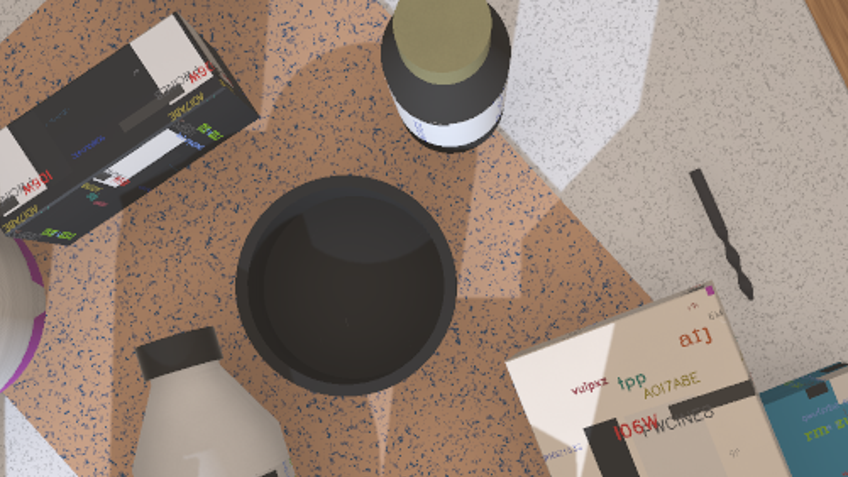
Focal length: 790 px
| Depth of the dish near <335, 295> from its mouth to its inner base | 0.9 inches |
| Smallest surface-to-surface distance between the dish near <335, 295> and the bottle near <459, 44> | 0.9 inches |
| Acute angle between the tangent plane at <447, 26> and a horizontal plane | 0° |
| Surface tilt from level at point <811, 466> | 0° |
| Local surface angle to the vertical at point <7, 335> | 6° |
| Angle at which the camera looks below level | 84° |
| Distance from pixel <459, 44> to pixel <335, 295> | 5.0 inches |
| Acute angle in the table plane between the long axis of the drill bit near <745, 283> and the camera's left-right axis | 66° |
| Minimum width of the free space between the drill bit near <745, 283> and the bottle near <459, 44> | 3.2 inches |
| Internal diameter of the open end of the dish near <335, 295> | 3.0 inches |
